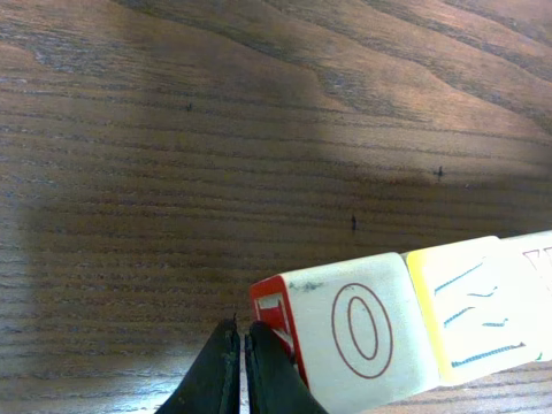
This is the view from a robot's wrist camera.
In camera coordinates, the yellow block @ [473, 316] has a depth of 0.088 meters.
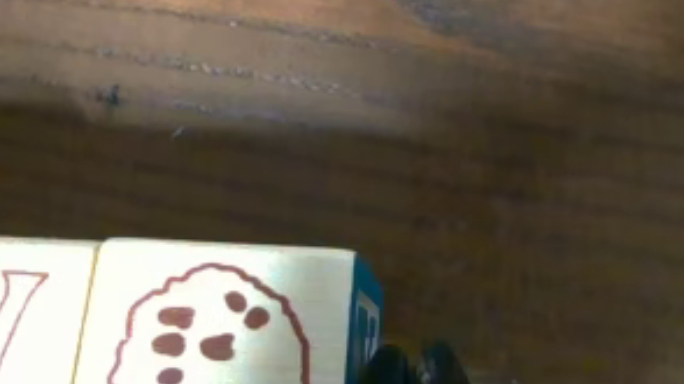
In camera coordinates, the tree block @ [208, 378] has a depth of 0.084 meters.
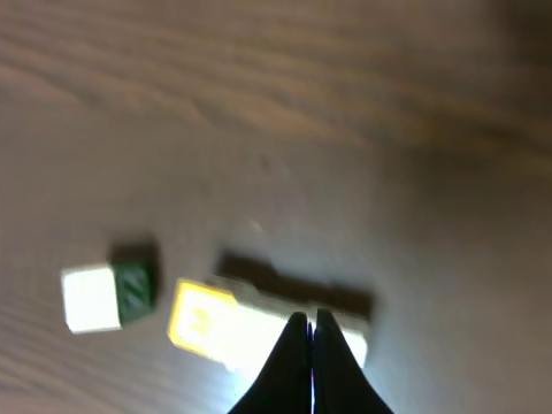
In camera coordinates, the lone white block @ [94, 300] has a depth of 0.195 meters.
